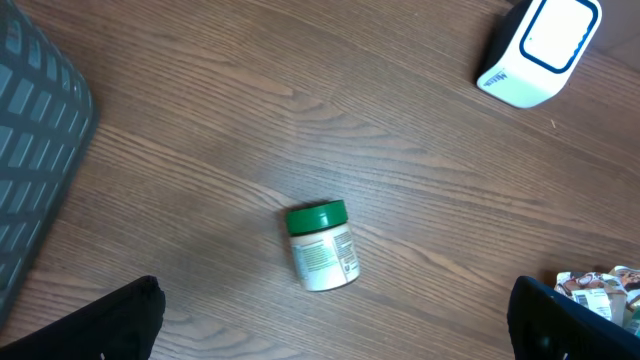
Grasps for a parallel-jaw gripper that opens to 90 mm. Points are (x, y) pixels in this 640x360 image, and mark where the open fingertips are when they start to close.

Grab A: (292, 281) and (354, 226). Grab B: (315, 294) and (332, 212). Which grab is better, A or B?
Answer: A

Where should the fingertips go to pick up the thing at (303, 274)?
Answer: [[281, 254], [357, 234]]

